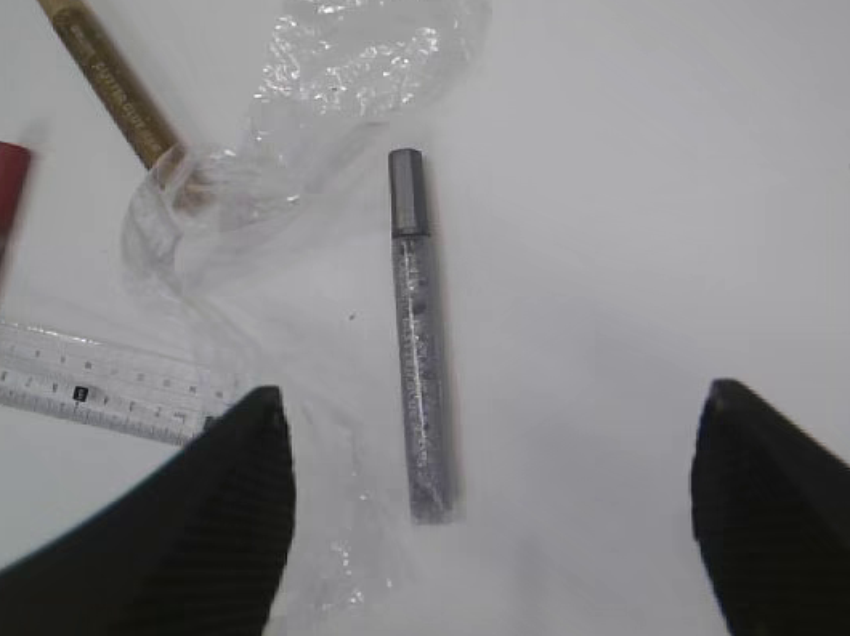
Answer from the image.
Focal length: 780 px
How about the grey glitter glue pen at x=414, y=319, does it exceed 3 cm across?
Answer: No
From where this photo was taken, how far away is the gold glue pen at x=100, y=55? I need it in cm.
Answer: Around 30.6 cm
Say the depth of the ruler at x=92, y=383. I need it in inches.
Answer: Around 11.4 in
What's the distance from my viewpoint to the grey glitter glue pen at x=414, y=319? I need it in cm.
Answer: Around 27.0 cm
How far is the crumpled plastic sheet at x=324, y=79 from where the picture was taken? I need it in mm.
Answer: Around 304 mm
